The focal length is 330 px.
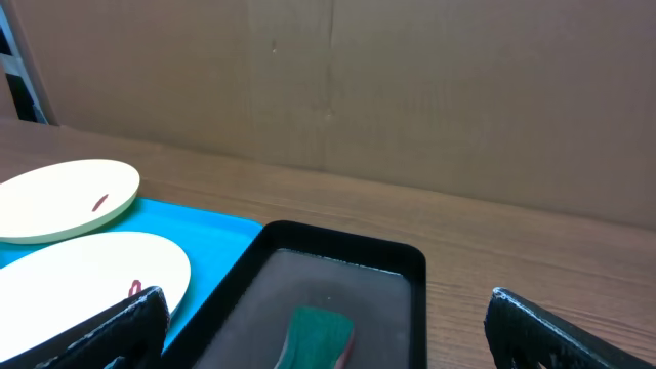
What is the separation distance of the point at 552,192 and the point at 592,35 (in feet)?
0.798

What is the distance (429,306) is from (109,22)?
798mm

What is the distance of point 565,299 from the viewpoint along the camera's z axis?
37.2cm

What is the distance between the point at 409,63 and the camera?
0.532m

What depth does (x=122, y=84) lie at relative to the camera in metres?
0.739

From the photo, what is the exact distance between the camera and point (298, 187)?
590mm

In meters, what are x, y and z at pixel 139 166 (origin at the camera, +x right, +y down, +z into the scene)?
(-0.350, -0.031, 0.625)

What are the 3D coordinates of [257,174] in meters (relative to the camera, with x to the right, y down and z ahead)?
(-0.127, -0.016, 0.630)

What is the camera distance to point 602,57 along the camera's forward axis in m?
0.460

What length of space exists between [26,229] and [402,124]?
0.557m

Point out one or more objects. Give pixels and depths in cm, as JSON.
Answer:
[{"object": "brown cardboard wall", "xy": [410, 91], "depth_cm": 55.1}, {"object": "sponge", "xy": [318, 336], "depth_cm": 27.1}]

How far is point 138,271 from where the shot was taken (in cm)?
35.2

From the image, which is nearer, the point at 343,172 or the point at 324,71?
the point at 324,71

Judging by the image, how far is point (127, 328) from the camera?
3.02 inches

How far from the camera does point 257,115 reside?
0.649 m

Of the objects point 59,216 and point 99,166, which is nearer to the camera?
point 59,216

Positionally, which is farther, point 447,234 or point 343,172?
point 343,172

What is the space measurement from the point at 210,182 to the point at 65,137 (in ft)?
1.383
